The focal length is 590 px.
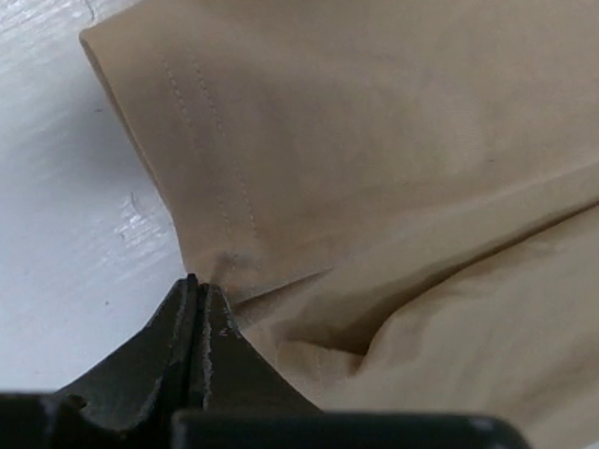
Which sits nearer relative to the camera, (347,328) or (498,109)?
(498,109)

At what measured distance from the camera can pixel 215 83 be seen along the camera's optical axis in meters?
0.17

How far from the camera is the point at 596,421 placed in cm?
26.6

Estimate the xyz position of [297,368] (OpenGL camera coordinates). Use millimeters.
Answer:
(-1, -52, -217)

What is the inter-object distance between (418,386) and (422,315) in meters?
0.03

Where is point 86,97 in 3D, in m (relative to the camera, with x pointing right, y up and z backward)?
(-0.065, 0.039, -0.174)

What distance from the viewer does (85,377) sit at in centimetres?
8.4

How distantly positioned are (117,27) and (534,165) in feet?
0.46

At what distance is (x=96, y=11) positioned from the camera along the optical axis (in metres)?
0.17

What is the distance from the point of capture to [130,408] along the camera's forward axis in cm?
7.0

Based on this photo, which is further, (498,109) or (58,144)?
(498,109)

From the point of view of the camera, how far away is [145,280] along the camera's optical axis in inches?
7.99

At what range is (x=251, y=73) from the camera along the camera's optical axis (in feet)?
0.57

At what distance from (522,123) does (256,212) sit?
0.09m

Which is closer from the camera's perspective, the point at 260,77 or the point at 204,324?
the point at 204,324

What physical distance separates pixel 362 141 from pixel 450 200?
3.7 cm

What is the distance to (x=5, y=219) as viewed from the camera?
0.600 ft
